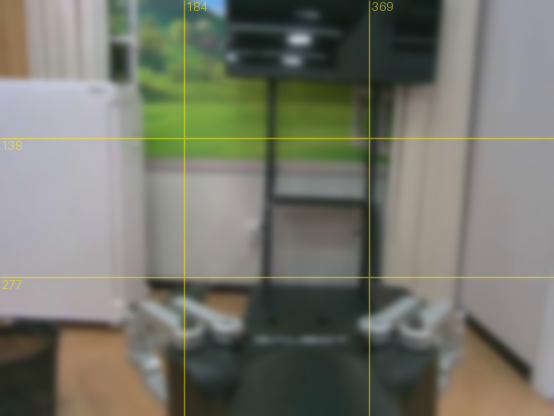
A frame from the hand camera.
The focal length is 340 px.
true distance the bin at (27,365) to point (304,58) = 1.50 metres
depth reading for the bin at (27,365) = 0.89 metres
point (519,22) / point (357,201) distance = 0.98 metres
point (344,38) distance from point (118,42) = 1.20 metres
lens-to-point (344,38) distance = 1.52 metres
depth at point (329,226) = 1.90 metres
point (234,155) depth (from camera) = 1.87 metres
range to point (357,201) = 1.72 metres
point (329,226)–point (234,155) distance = 0.66 metres
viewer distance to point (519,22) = 1.37 metres
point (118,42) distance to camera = 1.81 metres
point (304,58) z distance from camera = 1.54 metres
